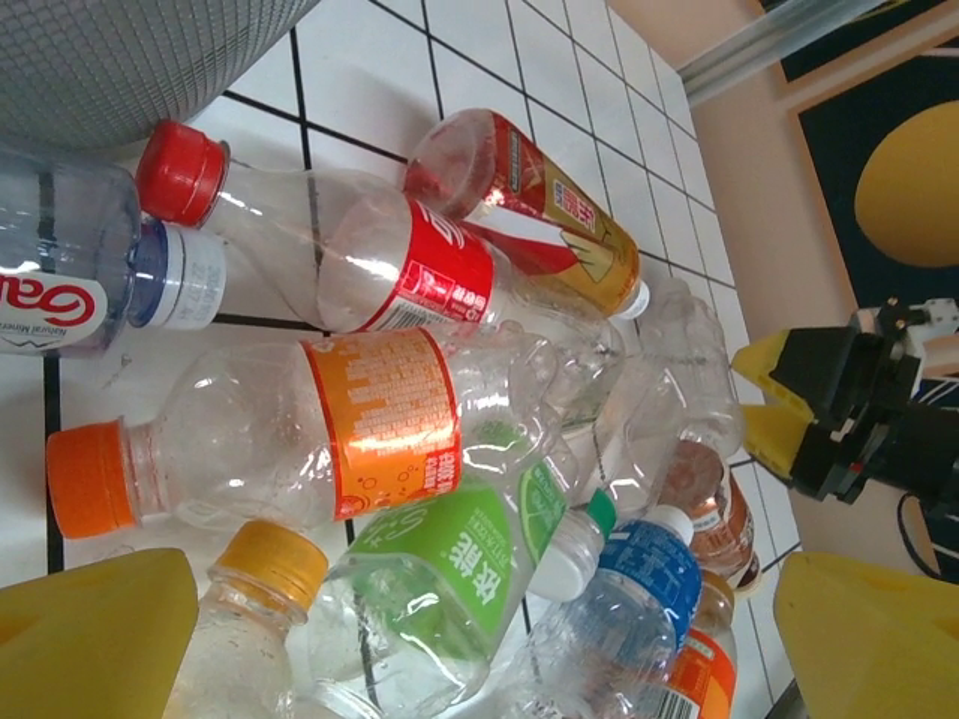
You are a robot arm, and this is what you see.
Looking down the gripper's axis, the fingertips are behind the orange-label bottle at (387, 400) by 8.5 centimeters.
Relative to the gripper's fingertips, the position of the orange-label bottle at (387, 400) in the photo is higher.
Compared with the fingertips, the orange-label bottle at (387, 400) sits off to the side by 2.9 centimeters to the left.
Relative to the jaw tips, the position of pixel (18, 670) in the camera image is lower.
